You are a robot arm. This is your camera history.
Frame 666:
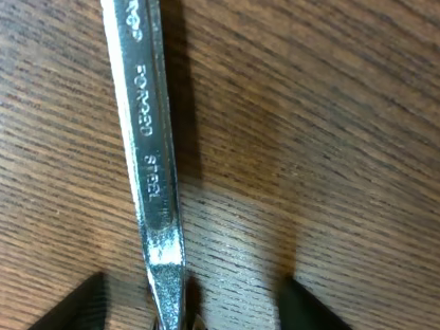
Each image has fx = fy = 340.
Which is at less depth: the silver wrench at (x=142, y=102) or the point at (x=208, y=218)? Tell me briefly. The silver wrench at (x=142, y=102), it seems.
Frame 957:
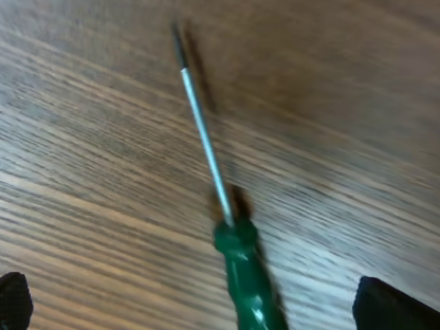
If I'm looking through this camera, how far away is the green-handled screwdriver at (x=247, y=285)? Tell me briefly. Approximately 12.2 centimeters.
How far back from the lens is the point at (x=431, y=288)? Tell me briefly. 13.2 centimeters.
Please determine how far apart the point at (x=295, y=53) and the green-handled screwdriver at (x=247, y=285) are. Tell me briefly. About 7.8 centimeters, straight-line.
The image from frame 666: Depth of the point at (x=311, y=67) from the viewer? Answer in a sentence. Its depth is about 7.2 centimeters.
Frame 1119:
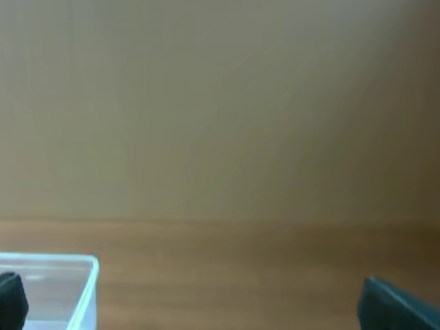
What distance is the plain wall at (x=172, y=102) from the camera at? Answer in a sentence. I'd say 60.9 centimeters.
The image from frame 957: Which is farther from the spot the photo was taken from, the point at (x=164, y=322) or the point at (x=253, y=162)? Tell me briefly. Probably the point at (x=164, y=322).
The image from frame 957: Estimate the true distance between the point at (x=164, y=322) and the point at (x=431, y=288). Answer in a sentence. I get 10.4 centimeters.
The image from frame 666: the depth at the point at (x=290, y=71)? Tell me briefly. 7.2 centimeters or so.
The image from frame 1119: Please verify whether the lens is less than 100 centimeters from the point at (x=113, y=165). yes
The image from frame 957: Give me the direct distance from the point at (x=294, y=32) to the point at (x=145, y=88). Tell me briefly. About 4.7 centimeters.
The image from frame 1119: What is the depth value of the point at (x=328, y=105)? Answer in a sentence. Its depth is about 63.1 centimeters.
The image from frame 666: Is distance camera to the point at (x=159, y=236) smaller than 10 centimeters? yes
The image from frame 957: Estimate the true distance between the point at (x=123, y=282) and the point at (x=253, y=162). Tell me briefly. Estimated: 7.3 centimeters.
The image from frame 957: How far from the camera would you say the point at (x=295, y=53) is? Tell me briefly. About 10.1 centimeters from the camera.
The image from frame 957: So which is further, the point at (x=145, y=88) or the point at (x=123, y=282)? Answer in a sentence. The point at (x=123, y=282), it's more distant.
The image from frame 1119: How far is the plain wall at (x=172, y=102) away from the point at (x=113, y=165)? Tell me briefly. 16.6 centimeters
